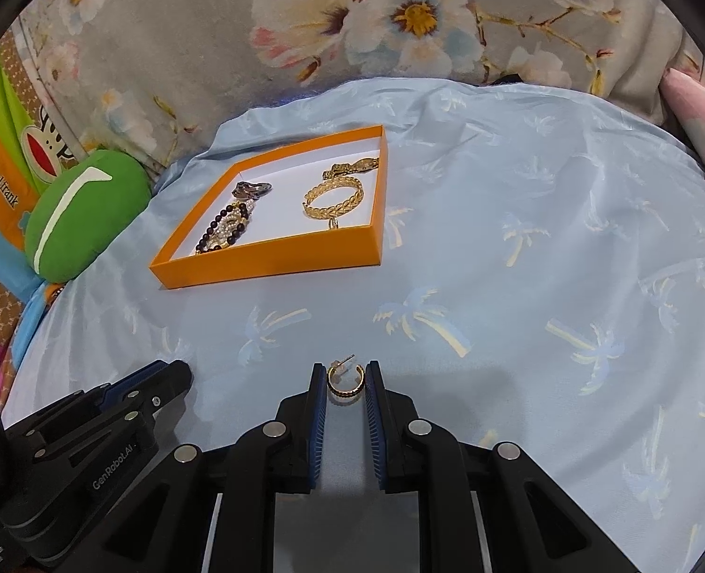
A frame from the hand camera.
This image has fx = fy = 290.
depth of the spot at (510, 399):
4.2 inches
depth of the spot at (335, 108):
14.6 inches
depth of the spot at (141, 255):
12.4 inches
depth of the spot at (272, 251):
7.4 inches
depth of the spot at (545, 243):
6.3 inches
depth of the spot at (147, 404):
4.2 inches
